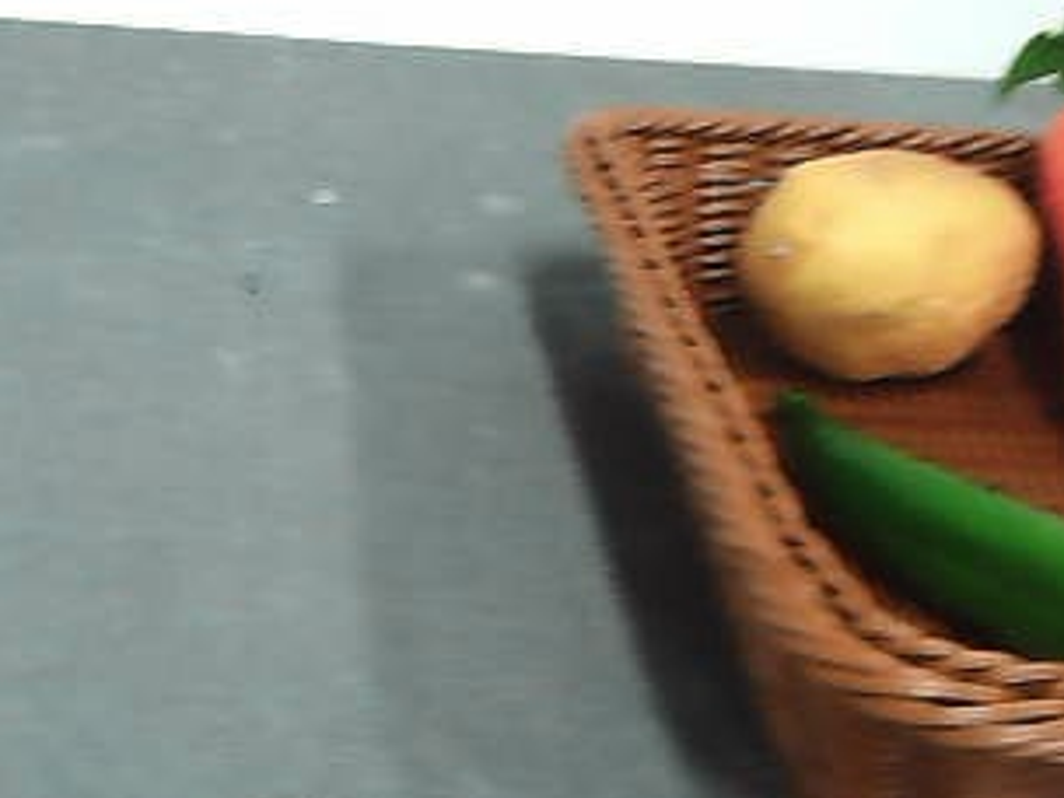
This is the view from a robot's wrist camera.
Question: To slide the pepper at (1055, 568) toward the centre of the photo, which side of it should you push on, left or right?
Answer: right

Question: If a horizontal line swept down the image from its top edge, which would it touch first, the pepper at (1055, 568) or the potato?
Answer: the potato

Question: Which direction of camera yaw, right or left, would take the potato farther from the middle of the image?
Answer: left

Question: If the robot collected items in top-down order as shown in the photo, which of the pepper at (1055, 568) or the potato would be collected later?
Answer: the pepper

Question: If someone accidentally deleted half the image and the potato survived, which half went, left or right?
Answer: left

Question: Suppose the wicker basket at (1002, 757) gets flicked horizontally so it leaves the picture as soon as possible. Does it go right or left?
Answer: right

